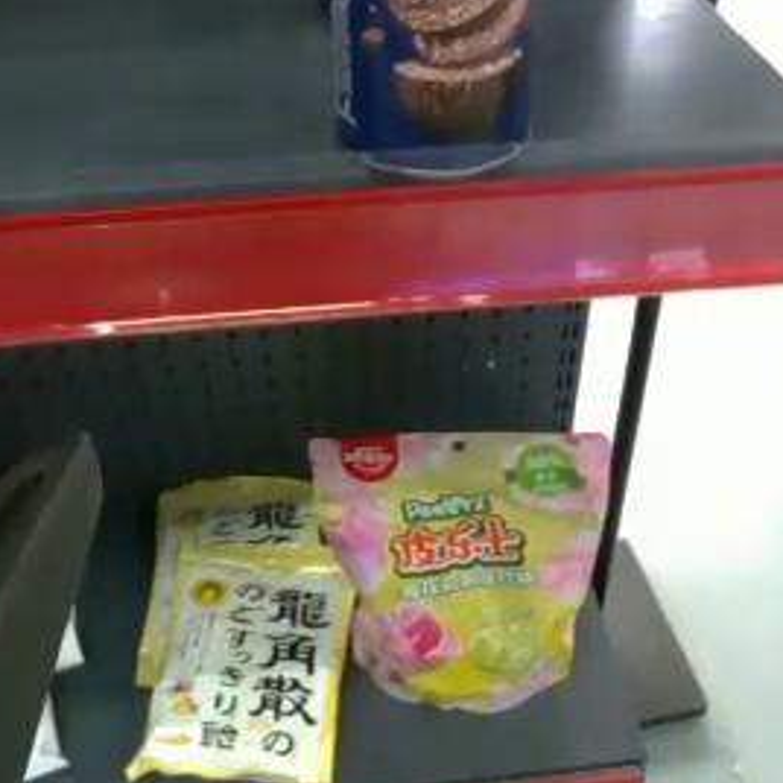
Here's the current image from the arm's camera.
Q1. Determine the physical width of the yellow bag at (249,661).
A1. 12.1 centimeters

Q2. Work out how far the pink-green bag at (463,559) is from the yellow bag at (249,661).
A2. 17.6 centimeters

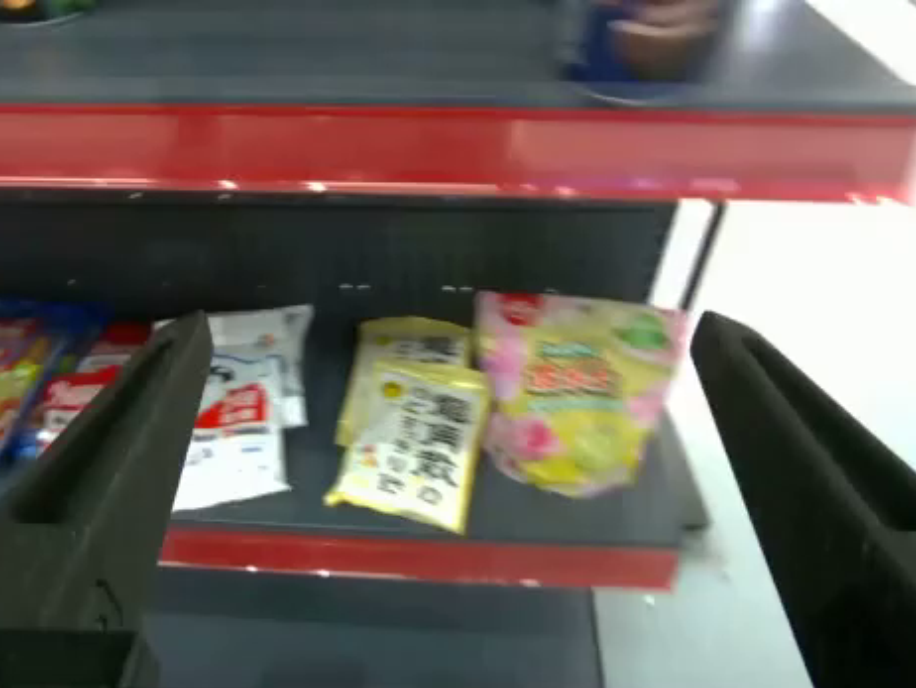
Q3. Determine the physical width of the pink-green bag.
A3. 15.5 centimeters

